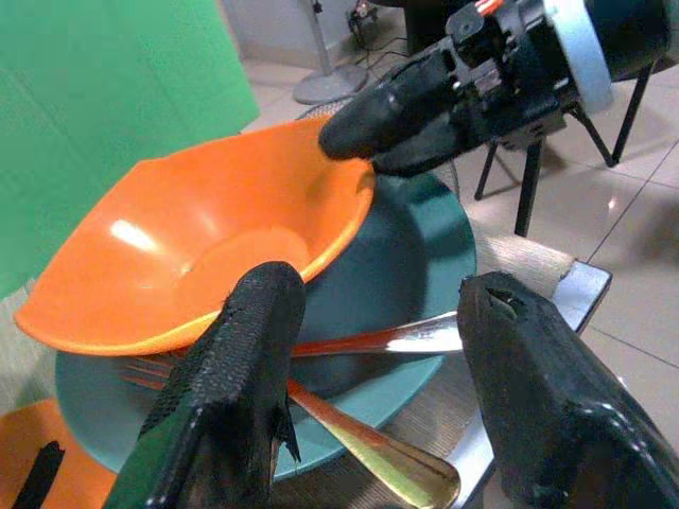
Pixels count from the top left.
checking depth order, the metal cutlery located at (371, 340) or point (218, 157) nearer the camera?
the metal cutlery located at (371, 340)
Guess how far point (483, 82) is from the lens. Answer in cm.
16.4 cm
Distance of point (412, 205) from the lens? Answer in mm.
243 mm
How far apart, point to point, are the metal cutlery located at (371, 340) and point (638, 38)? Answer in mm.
147 mm
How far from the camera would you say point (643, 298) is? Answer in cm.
90.2 cm
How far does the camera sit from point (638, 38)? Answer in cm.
14.2 cm
